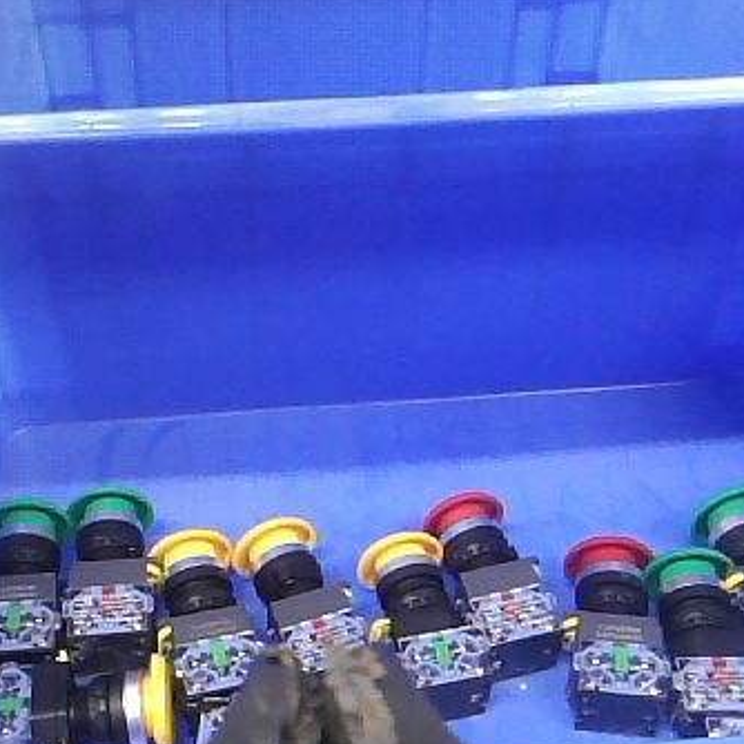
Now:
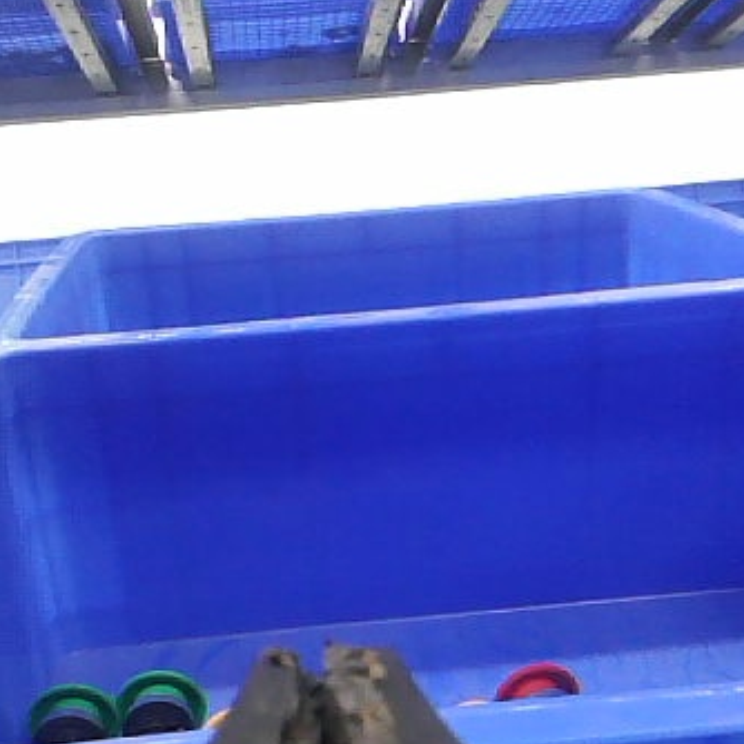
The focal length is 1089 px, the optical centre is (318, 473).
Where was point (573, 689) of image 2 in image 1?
[498, 515]
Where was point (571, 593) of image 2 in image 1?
[510, 384]
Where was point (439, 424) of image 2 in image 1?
[395, 229]
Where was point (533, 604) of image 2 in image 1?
[472, 393]
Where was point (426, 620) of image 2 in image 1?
[368, 406]
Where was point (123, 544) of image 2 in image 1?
[67, 335]
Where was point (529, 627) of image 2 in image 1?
[466, 419]
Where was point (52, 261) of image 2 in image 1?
out of view
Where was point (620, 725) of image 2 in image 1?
out of view
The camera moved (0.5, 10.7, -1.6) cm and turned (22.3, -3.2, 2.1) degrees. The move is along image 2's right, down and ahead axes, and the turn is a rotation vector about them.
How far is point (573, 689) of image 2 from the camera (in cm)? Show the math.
Same point in image 1: (498, 515)
Lens distortion: small
Corrected for the turn = (498, 515) rotated by (-22.3, 3.2, -2.1) degrees = (593, 964)
Disparity in y = 964 - 689 = 275 px
Pixels from centre = 964 - 473 = 491 px
Depth = (focal length × move down - pixels from centre × move ahead) / disparity = (1089 × 10.7 - 491 × (-1.6)) / 275 = (11652.3 - (-785.6)) / 275 = 12437.9 / 275 = 45.2 cm
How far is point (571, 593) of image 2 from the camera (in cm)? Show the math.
Same point in image 1: (510, 384)
Lens distortion: small
Corrected for the turn = (510, 384) rotated by (-22.3, 3.2, -2.1) degrees = (589, 812)
Disparity in y = 812 - 593 = 219 px
Pixels from centre = 812 - 473 = 339 px
Depth = (focal length × move down - pixels from centre × move ahead) / disparity = (1089 × 10.7 - 339 × (-1.6)) / 219 = (11652.3 - (-542.4)) / 219 = 12194.7 / 219 = 55.7 cm
